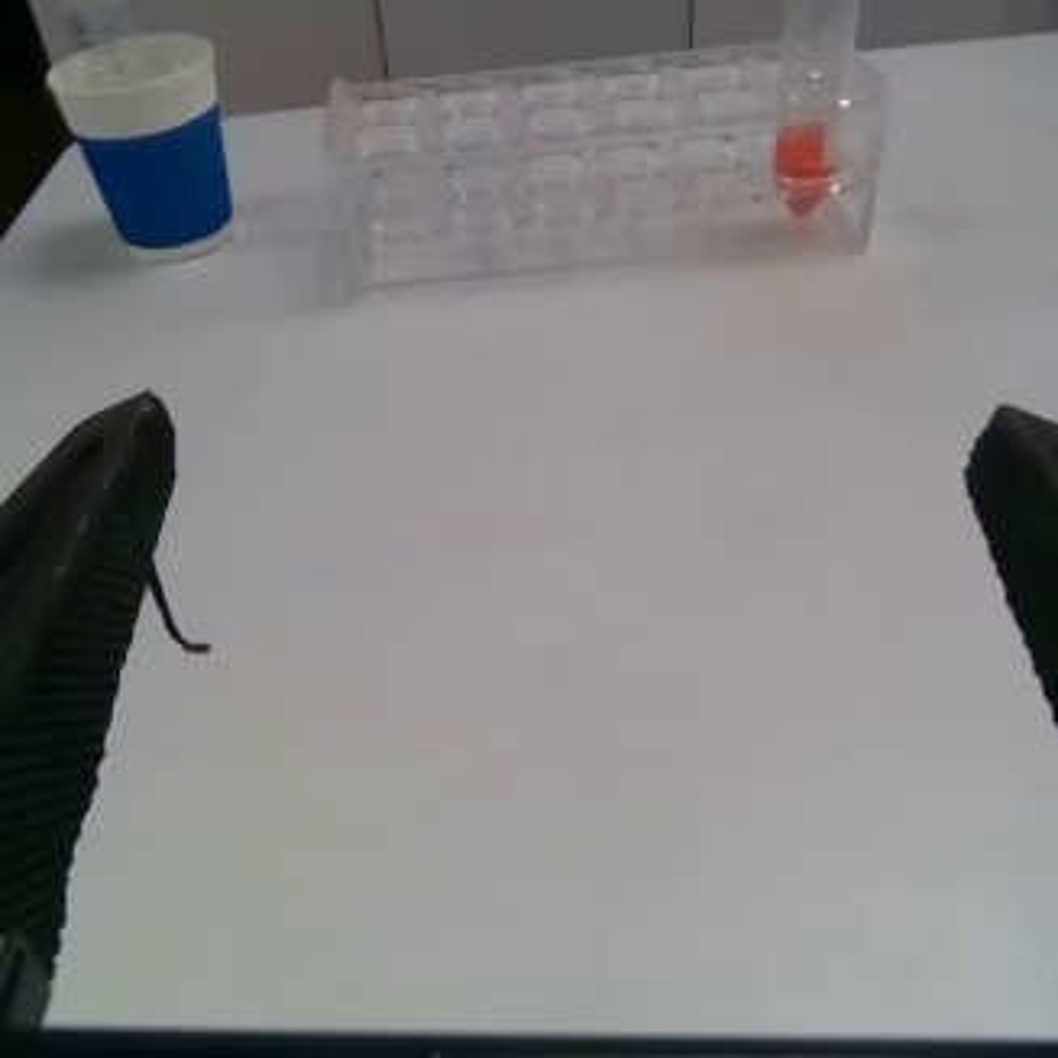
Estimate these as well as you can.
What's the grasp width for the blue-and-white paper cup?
roughly 6 cm
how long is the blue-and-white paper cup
roughly 11 cm
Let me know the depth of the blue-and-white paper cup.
roughly 51 cm
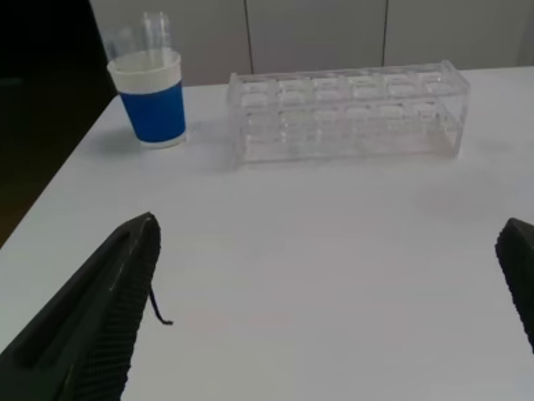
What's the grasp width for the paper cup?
roughly 6 cm
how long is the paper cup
roughly 10 cm
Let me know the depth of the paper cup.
roughly 46 cm
